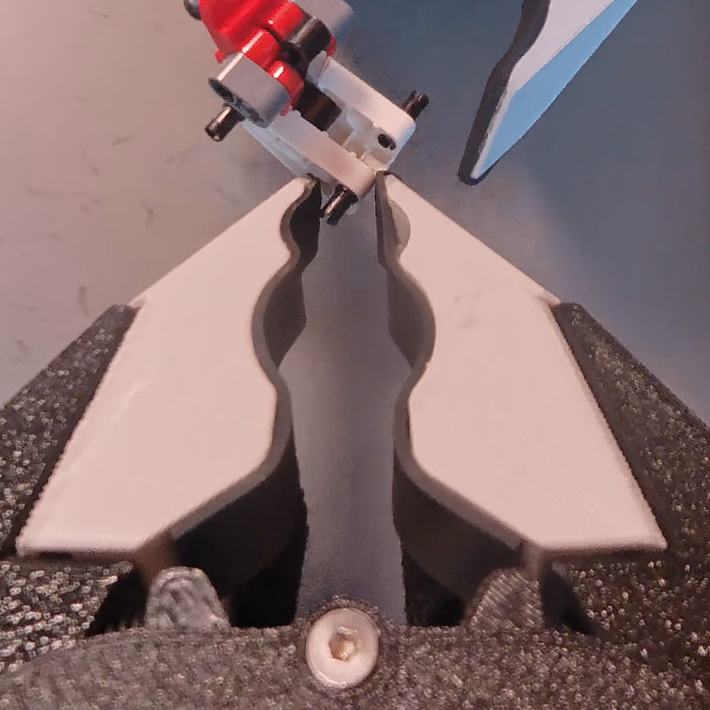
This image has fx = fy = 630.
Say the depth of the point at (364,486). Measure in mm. Roughly 182 mm.
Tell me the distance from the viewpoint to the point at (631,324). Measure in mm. That's 225 mm.
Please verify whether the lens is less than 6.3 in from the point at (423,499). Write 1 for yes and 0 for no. 1
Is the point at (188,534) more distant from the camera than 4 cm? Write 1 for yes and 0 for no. 1
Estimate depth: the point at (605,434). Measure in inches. Close to 3.1 in.
